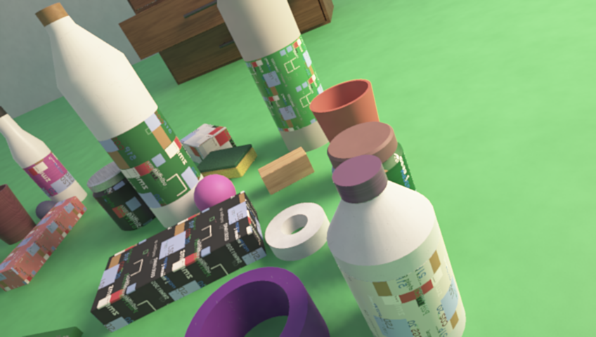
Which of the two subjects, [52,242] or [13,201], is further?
[13,201]

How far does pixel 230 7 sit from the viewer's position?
1.596ft

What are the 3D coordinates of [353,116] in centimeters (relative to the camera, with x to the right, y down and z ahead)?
(5.8, -5.4, 40.3)

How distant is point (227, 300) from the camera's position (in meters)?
0.33

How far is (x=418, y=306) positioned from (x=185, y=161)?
395 millimetres

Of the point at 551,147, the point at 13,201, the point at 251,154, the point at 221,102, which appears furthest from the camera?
the point at 221,102

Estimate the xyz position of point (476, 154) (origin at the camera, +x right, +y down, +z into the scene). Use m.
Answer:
(0.194, -0.015, 0.419)

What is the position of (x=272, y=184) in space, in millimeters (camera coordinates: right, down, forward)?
(-34, 22, 519)

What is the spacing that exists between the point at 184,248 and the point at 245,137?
346 millimetres

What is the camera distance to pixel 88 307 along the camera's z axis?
0.48m

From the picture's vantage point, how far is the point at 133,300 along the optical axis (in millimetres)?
410

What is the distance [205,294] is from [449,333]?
253 mm

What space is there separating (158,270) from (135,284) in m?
0.03

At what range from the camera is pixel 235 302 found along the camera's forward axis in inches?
13.02

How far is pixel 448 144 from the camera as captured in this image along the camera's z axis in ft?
1.50

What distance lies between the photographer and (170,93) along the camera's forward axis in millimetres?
1409

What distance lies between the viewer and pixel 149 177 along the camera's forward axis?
20.24 inches

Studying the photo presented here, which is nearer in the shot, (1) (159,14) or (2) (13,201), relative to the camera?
(2) (13,201)

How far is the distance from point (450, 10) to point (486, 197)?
65.6 cm

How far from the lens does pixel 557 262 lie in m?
0.28

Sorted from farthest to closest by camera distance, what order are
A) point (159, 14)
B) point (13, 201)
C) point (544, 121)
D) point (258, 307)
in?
point (159, 14)
point (13, 201)
point (544, 121)
point (258, 307)

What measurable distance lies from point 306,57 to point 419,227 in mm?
375

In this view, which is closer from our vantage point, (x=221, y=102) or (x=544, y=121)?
(x=544, y=121)
